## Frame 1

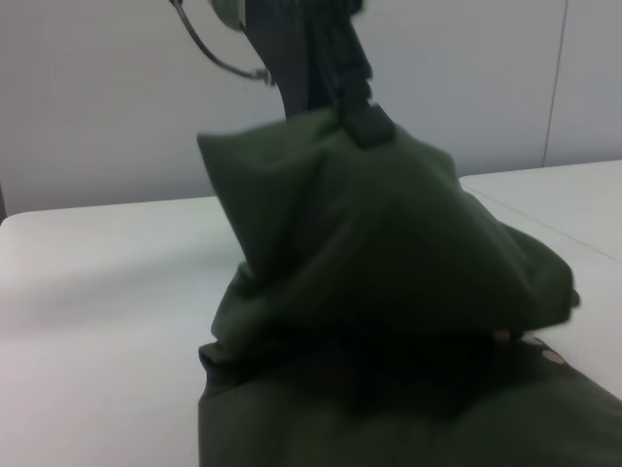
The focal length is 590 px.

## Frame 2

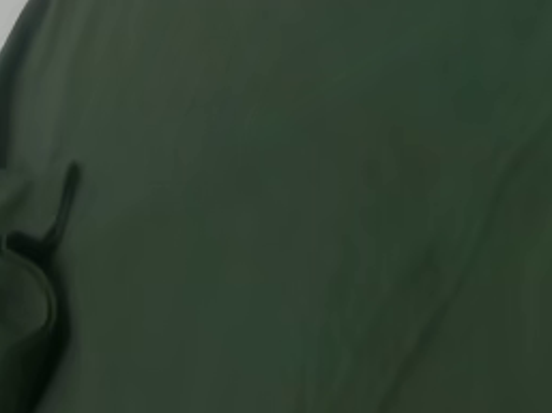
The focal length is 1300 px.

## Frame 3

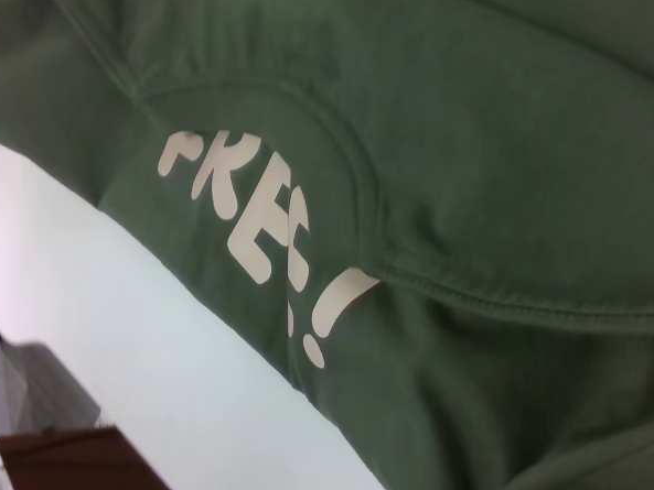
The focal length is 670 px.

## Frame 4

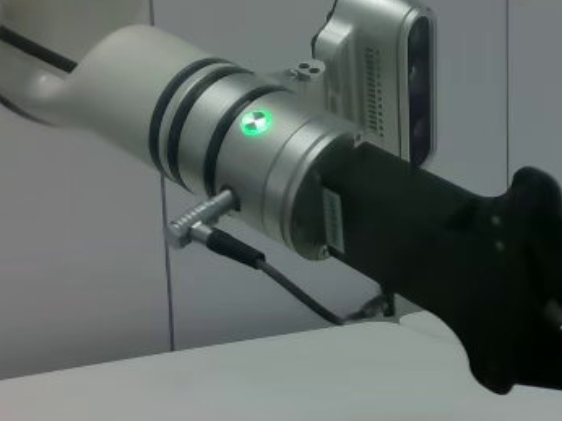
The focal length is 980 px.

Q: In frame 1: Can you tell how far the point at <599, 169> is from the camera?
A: Its depth is about 89.9 cm.
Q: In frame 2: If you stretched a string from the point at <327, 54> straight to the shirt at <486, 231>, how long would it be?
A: Looks like 12.8 cm.
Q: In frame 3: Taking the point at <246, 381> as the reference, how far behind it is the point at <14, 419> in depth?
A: That's about 177.3 cm.
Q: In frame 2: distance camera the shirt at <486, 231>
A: Depth: 35.0 cm.
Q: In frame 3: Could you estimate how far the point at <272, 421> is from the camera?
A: Estimated at 27.6 cm.
